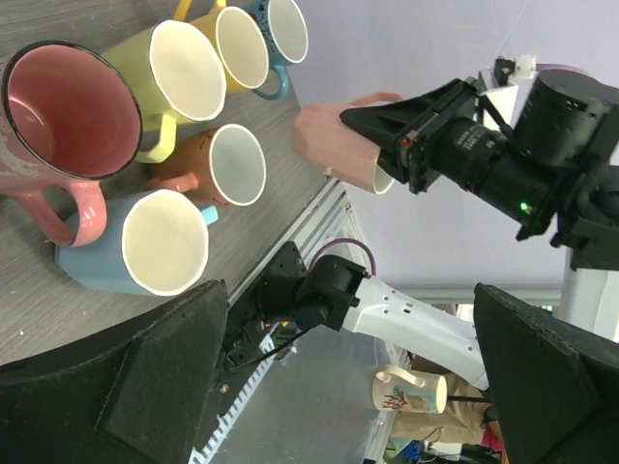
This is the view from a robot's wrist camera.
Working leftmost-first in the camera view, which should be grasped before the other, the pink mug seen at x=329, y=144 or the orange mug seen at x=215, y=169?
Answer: The orange mug.
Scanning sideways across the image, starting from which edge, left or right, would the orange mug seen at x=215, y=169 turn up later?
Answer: Right.
